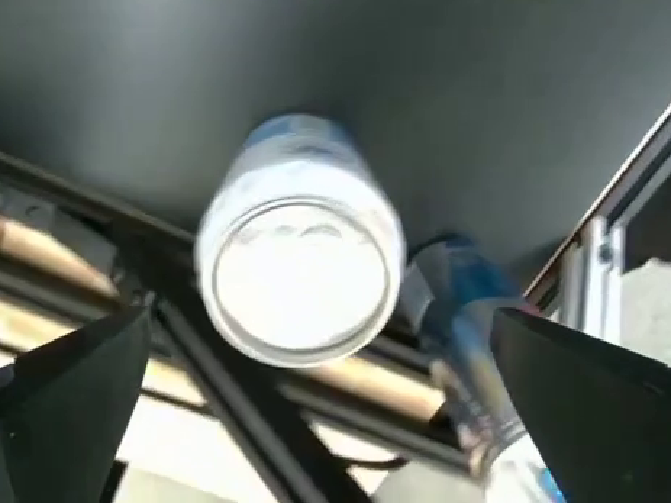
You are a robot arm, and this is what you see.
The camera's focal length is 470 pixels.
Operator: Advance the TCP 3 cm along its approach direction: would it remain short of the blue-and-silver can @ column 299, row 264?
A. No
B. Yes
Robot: B
